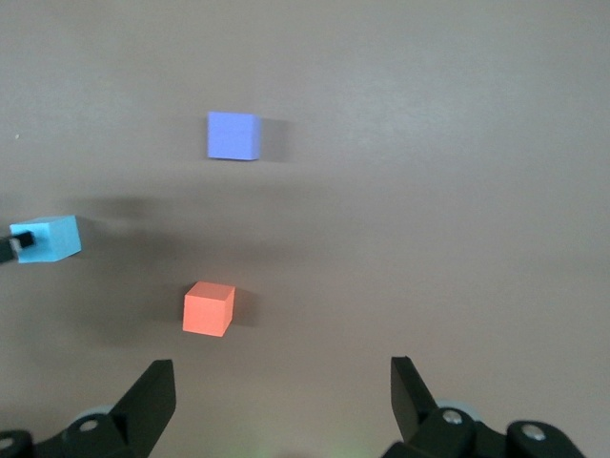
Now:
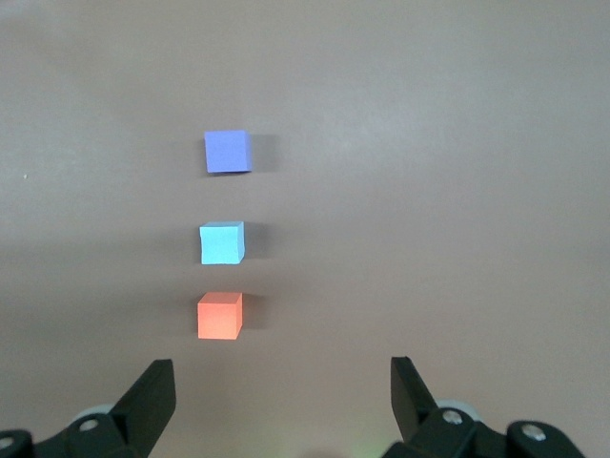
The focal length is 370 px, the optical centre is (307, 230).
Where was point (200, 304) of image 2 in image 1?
[188, 297]
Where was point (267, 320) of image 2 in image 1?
[258, 318]
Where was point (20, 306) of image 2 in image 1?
[6, 271]
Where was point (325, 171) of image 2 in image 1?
[339, 168]
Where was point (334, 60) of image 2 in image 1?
[364, 43]
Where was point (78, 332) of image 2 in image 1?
[63, 304]
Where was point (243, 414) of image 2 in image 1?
[224, 408]
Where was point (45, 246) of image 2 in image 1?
[34, 212]
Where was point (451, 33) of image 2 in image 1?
[504, 25]
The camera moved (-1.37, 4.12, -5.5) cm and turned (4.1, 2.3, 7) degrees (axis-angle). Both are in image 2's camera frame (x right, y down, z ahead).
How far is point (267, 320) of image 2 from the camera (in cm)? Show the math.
Match in image 1: (258, 318)
Lens distortion: small
Corrected for the turn = (258, 318) rotated by (-4.1, -2.3, -7) degrees = (255, 353)
Disparity in y = 353 − 320 = 33 px
Pixels from centre = 353 − 230 = 123 px
Depth = (focal length × move down − pixels from centre × move ahead) ÷ disparity = (370 × 4.12 − 123 × (-5.5)) ÷ 33 = (1524.4 − (-676.5)) ÷ 33 = 2200.9 ÷ 33 = 66.7 cm
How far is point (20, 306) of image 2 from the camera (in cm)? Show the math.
Match in image 1: (6, 271)
Lens distortion: small
Corrected for the turn = (6, 271) rotated by (-4.1, -2.3, -7) degrees = (-15, 339)
Disparity in x = -15 − 20 = -35 px
Pixels from centre = -15 − 307 = -322 px
Depth = (focal length × move right − pixels from centre × move ahead) ÷ disparity = (370 × (-1.37) − (-322) × (-5.5)) ÷ (-35) = (-506.9 − 1771) ÷ (-35) = -2277.9 ÷ (-35) = 65.1 cm
